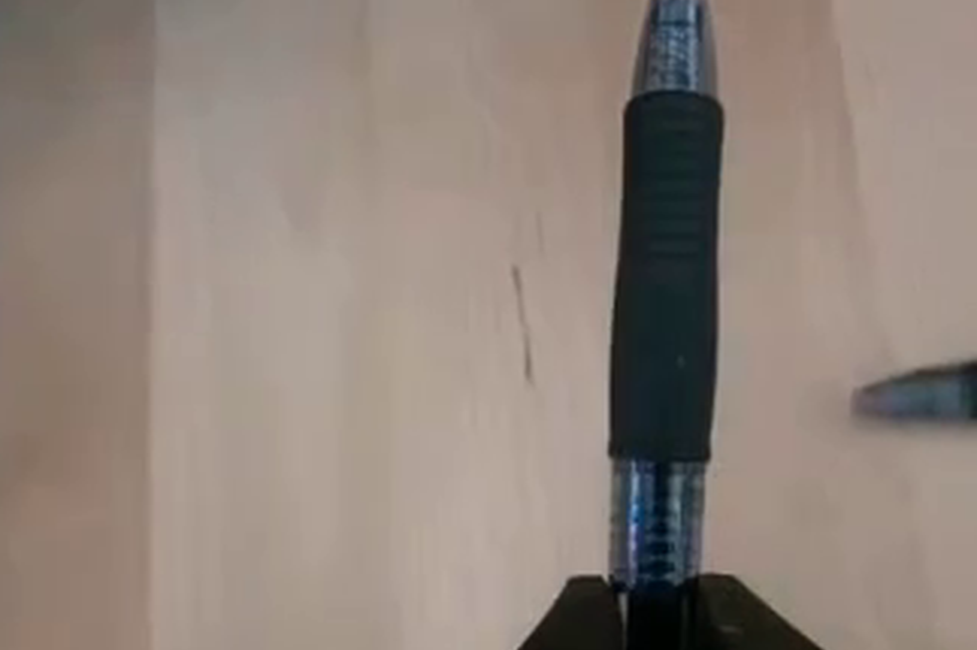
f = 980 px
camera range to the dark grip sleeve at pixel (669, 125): 3.8 inches
